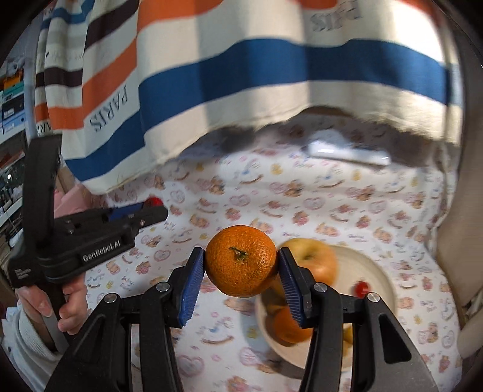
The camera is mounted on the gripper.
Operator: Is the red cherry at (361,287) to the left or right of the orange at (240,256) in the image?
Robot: right
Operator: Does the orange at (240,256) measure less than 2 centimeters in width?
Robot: no
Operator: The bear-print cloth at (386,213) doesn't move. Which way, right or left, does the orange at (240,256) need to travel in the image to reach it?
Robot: right
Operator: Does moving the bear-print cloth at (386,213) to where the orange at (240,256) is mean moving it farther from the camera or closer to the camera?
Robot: closer
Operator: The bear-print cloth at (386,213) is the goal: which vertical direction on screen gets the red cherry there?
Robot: up
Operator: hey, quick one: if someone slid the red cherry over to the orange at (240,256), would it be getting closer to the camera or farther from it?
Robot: closer
